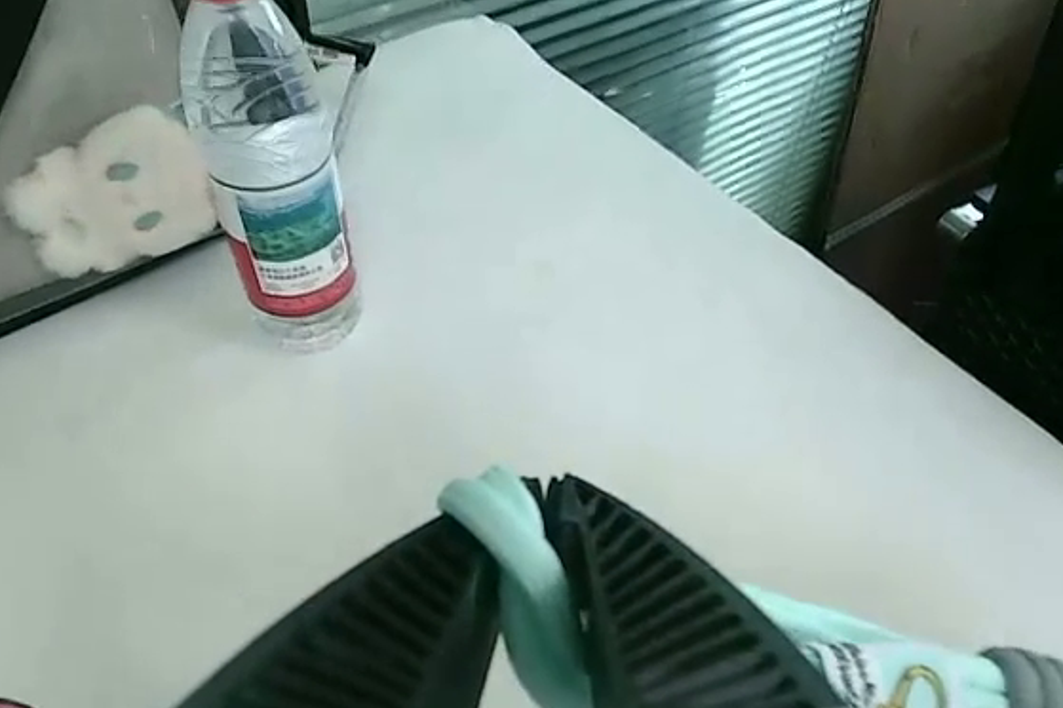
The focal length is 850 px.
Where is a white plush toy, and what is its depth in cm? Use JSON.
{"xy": [101, 183], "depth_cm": 46.5}
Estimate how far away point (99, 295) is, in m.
0.522
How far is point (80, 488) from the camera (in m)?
0.436
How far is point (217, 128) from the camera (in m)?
0.390
